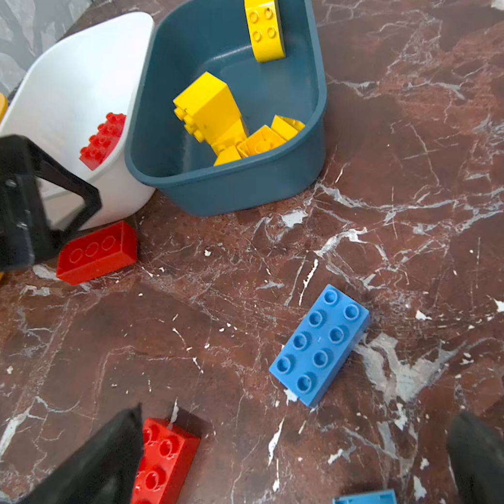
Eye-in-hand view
Scanning the photo from right to left, which object comes up first: the blue lego at (x=307, y=365) or the red lego at (x=103, y=252)?
=> the blue lego
Which side of the blue lego at (x=307, y=365), right or left in the camera view, faces away from the red lego at (x=103, y=252)?
=> right
Suppose the image is rotated 180 degrees. Which of the red lego at (x=103, y=252) or the blue lego at (x=307, y=365) would end up nearer the top edge?
=> the blue lego
